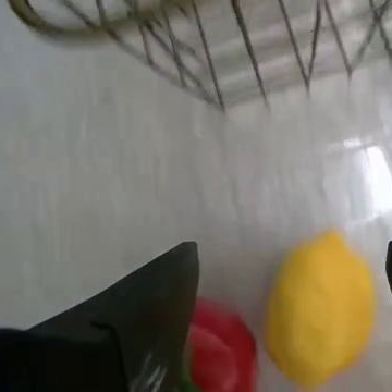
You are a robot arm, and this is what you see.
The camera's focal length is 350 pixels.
From the look of it, the yellow lemon @ (x=319, y=308) is 13.9 centimeters from the camera.
The spot at (x=343, y=72) lies at roughly 19.4 centimeters from the camera.
A straight line from the spot at (x=292, y=123) to the spot at (x=66, y=96) would be 14.7 centimeters long.
The Euclidean distance from the spot at (x=246, y=376) to the yellow lemon @ (x=319, y=308) measures 4.1 centimeters.
The camera sees the spot at (x=120, y=48) at a depth of 23.8 centimeters.
The distance from the spot at (x=41, y=295) to the spot at (x=120, y=48) is 16.3 centimeters.
